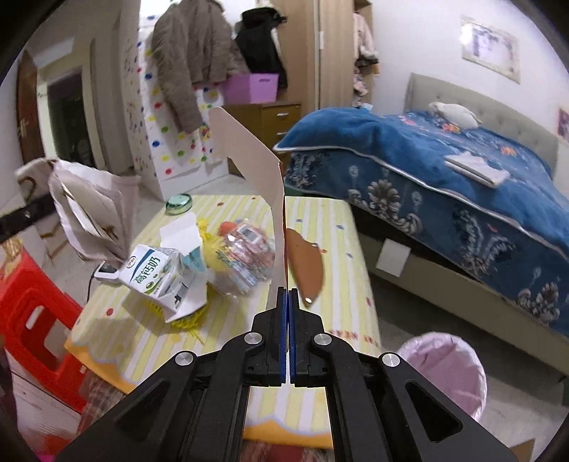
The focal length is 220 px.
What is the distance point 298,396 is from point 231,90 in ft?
5.65

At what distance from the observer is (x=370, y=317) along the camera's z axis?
0.28 m

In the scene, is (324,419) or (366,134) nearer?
(324,419)

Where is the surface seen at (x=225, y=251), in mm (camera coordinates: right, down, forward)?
(-80, 13, 278)

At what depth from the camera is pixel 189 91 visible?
1017 mm

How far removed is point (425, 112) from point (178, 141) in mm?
2187

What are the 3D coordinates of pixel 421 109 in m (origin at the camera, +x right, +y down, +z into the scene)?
(1.374, -1.352, 1.621)

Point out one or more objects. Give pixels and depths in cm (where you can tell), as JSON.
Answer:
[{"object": "pink bag", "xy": [445, 370], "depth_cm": 36.2}, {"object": "brown sheath", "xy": [306, 270], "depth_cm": 31.7}, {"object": "yellow mesh scrap", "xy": [185, 320]}, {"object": "small green tin", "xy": [179, 203], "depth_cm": 46.2}, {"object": "milk carton", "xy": [157, 274], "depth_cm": 23.2}, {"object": "crumpled clear wrapper", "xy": [245, 256]}]

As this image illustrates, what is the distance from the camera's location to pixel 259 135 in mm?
1340

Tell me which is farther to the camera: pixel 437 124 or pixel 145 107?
pixel 437 124

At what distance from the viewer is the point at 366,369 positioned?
66mm

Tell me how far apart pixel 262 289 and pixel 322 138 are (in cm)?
41.5

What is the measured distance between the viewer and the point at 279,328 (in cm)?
8.7

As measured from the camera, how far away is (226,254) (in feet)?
0.91

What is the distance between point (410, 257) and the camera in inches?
22.23

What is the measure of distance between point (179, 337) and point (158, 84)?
1.50 meters

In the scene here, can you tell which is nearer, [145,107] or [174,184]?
[145,107]

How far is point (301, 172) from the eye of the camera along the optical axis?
0.66 meters
